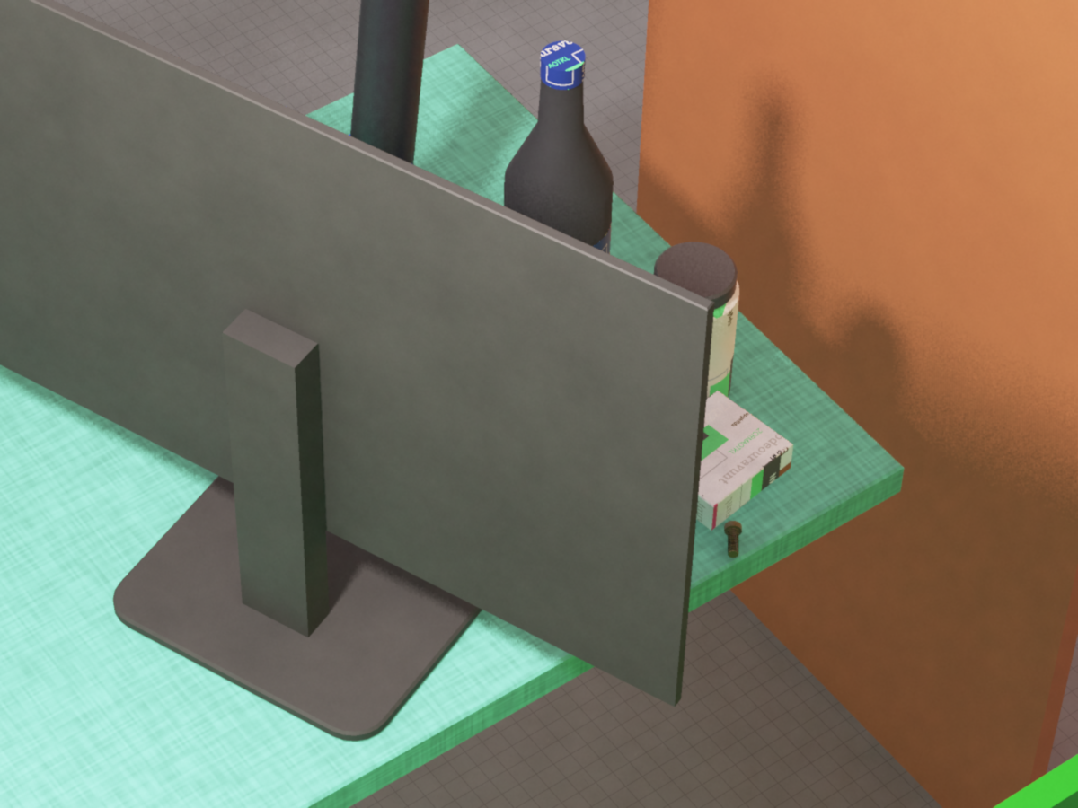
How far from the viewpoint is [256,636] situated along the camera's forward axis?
7.415ft

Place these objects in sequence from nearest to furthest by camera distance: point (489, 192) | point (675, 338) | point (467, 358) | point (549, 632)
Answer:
point (675, 338), point (467, 358), point (549, 632), point (489, 192)

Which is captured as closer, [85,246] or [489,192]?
[85,246]

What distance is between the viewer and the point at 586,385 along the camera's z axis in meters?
1.954

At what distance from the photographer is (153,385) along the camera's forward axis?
2214 millimetres

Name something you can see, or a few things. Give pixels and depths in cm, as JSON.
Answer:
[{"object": "monitor", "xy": [344, 382], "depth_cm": 208.9}]

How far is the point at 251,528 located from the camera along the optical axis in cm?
221.0

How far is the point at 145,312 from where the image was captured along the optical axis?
7.097ft

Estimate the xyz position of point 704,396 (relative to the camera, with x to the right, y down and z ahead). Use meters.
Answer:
(0.095, -0.004, 1.908)

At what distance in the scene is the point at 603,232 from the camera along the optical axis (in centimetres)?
232.2

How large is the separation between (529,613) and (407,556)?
0.310 feet

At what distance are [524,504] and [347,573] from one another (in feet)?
0.883

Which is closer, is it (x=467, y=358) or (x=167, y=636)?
(x=467, y=358)

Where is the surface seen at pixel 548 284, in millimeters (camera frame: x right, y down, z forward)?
(5, -69, 1912)

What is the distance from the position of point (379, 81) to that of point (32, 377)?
1.030 ft

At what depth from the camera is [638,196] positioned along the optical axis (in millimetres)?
2991

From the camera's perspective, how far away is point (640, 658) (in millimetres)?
2105

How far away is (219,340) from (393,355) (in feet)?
0.494
